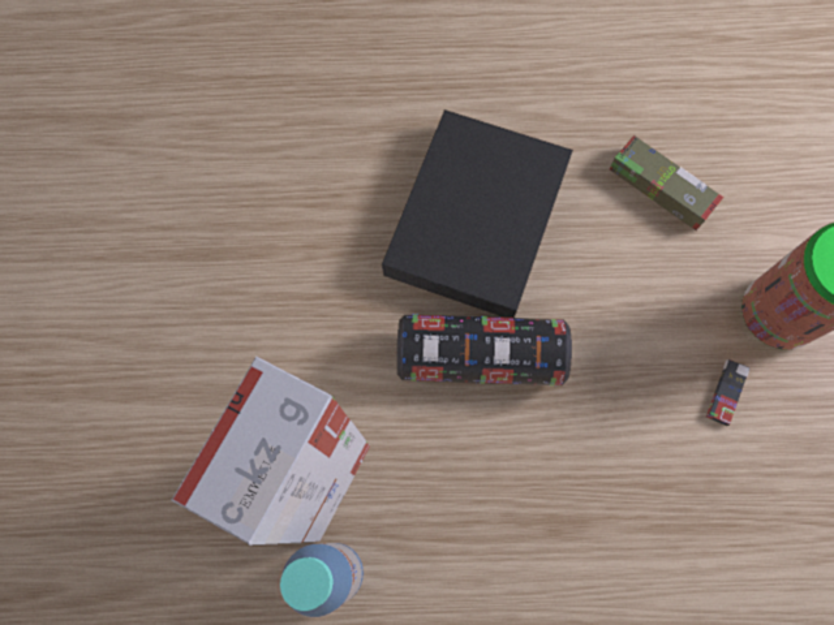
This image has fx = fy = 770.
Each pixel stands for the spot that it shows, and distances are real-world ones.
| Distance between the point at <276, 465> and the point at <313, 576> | 0.115m |
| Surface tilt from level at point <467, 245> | 0° |
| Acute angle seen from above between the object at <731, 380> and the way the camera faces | 30° |
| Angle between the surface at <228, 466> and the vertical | 90° |
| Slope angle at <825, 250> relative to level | 0° |
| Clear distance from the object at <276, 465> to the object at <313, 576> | 0.004m |
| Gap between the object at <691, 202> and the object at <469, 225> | 0.036m |
